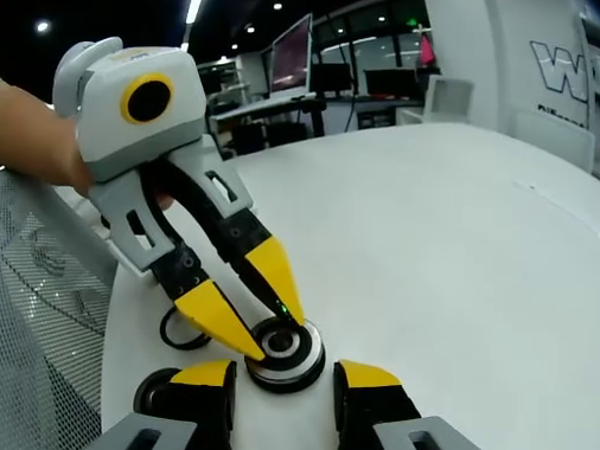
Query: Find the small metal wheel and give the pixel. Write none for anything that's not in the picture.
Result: column 285, row 351
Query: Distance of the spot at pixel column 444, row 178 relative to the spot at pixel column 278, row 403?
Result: Roughly 35.8 centimeters.
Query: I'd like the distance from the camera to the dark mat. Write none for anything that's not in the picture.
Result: none
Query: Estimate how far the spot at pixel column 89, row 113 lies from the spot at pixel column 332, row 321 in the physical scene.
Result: Roughly 17.7 centimeters.
